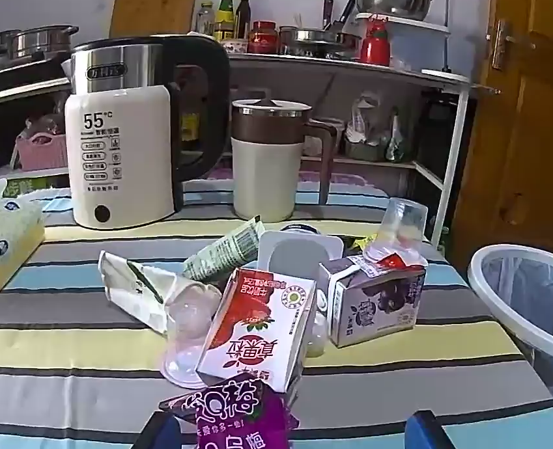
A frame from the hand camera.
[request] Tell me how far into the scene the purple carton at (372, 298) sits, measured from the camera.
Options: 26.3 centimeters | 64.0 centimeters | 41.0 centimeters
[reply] 26.3 centimeters
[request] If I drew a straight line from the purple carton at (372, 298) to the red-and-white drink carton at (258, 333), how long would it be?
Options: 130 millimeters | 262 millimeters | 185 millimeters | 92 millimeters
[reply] 92 millimeters
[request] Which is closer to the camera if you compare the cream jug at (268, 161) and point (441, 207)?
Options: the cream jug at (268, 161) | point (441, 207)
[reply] the cream jug at (268, 161)
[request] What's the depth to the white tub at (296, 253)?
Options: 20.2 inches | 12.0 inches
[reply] 12.0 inches
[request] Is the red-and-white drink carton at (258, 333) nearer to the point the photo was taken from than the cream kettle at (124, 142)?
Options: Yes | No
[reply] Yes
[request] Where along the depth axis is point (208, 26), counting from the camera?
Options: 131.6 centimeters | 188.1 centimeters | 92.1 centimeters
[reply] 131.6 centimeters
